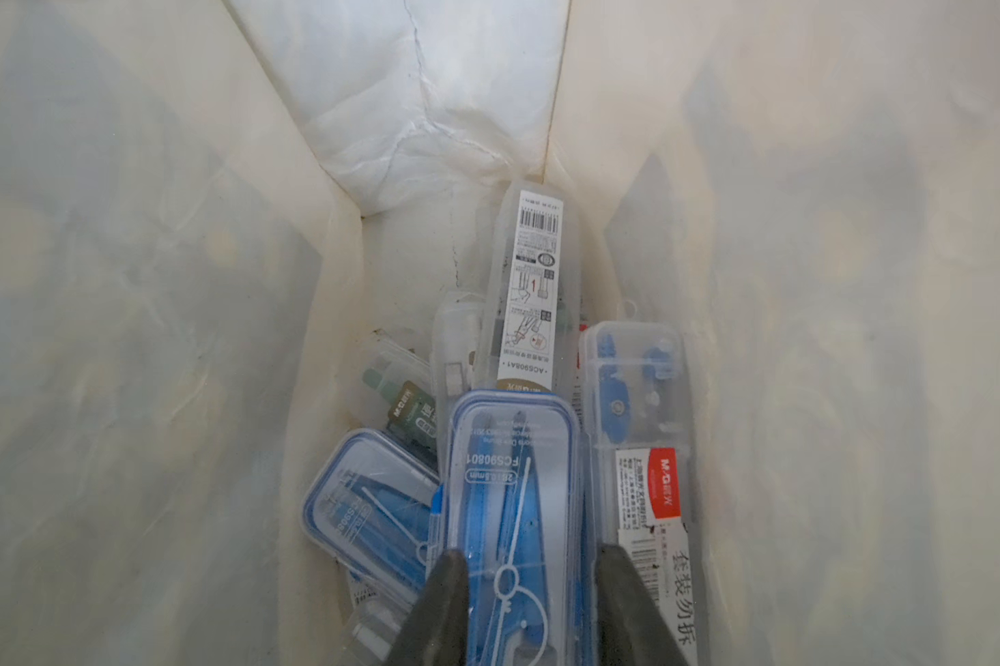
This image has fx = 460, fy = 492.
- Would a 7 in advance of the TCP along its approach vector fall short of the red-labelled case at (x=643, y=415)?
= Nope
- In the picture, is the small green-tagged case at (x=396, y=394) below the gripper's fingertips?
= Nope
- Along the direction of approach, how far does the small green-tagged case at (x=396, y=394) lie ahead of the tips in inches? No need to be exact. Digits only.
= 5
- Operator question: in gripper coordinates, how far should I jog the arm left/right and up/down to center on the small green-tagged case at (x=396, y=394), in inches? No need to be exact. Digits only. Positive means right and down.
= (-3, 2)
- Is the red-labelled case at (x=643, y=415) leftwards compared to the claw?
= Nope
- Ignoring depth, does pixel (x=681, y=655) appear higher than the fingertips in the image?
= Nope
